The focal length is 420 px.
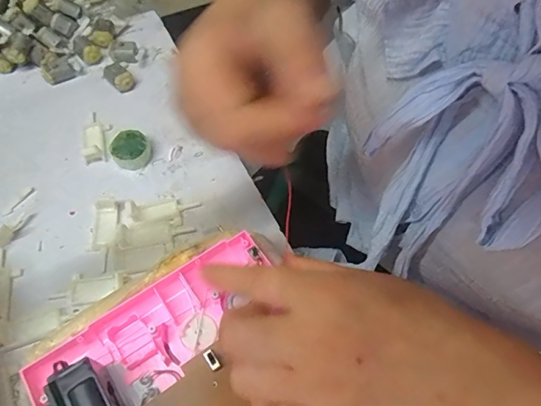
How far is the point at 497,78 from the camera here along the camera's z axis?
18.8 cm

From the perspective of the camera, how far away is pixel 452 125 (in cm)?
23.6

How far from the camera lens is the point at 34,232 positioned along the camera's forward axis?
332mm

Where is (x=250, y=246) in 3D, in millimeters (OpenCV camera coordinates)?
(-14, 30, 291)

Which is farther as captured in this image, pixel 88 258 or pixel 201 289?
pixel 88 258

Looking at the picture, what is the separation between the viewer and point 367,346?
20.2cm

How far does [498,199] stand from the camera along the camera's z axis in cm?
21.4

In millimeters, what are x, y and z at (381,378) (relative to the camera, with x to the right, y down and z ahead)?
(53, 84, 202)

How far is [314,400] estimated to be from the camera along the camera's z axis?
0.669 feet

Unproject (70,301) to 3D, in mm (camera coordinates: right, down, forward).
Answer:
(-147, 72, 305)

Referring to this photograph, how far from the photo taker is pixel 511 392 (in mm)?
206

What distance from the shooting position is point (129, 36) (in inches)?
17.65

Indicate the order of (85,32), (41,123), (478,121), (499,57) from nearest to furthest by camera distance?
(499,57)
(478,121)
(41,123)
(85,32)

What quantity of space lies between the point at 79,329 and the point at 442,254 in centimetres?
23.6

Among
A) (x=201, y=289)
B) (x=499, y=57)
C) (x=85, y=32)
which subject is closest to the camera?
(x=499, y=57)

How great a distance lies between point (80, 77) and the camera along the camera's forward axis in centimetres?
41.4

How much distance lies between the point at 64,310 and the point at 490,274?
28.4 cm

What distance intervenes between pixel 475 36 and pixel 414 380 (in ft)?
0.549

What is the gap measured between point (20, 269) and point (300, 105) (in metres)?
0.266

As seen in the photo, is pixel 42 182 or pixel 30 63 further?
pixel 30 63

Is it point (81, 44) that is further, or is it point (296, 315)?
point (81, 44)

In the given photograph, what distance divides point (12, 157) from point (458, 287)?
37.7 centimetres

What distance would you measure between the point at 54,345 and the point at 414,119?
9.82 inches
